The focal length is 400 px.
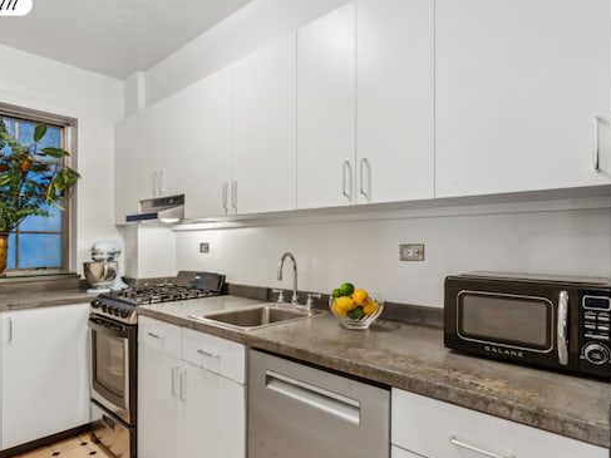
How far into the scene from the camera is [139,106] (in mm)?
3241

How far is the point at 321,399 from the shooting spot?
51.9 inches

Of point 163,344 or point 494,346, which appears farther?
point 163,344

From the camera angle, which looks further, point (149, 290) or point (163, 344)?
point (149, 290)

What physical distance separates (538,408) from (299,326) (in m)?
0.97

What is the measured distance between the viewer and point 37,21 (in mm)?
2464

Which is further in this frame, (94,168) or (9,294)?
(94,168)

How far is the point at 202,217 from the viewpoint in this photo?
7.54ft

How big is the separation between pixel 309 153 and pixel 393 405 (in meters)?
1.06

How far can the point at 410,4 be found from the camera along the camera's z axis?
142 centimetres

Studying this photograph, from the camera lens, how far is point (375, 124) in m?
1.51

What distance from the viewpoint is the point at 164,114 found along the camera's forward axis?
2615 mm

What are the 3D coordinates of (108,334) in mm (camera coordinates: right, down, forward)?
(-1162, 622, 2322)

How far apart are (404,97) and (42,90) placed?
279 cm

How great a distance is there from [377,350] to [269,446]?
0.56m

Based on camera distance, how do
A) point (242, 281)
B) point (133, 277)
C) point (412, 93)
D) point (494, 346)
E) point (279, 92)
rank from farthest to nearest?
1. point (133, 277)
2. point (242, 281)
3. point (279, 92)
4. point (412, 93)
5. point (494, 346)

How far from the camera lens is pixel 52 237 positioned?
9.99 feet

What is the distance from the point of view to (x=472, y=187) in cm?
127

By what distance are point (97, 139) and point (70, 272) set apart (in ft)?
3.52

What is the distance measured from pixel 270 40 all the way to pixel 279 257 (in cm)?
127

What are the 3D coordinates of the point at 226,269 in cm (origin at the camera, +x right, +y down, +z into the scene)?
(-53, 27, 268)

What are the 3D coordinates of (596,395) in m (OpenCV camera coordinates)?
(0.68, 0.39, 0.94)

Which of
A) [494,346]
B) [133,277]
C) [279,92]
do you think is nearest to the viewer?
[494,346]
